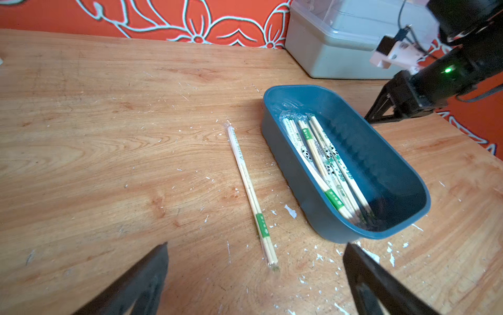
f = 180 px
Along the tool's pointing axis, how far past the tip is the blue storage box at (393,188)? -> ~5.9 inches
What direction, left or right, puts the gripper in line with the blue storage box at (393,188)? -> Right
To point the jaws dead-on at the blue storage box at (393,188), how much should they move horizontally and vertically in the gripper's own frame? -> Right: 8.3 inches and down: 2.9 inches
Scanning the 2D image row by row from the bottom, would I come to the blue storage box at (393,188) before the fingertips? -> No
